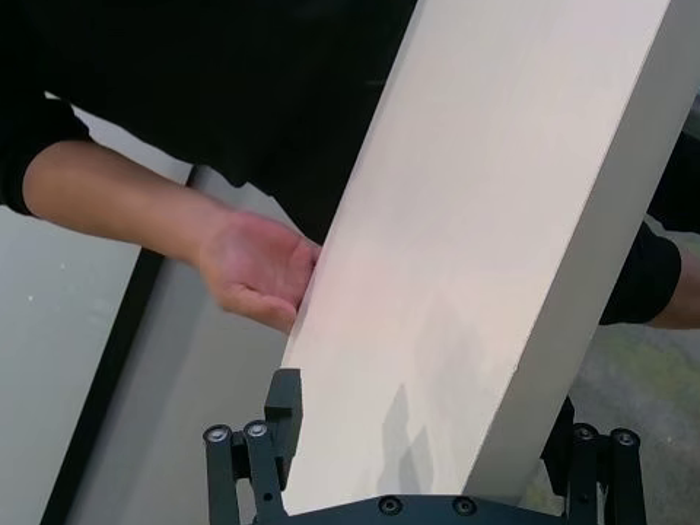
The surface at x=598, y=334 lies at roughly 49.1 in from the camera.
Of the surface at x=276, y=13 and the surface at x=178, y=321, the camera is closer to the surface at x=276, y=13.
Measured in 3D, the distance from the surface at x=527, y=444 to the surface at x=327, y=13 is 18.0 in.
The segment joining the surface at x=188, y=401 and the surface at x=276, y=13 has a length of 44.4 in.
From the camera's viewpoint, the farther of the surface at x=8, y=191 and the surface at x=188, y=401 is the surface at x=188, y=401.
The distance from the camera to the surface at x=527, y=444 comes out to 5.1 in.
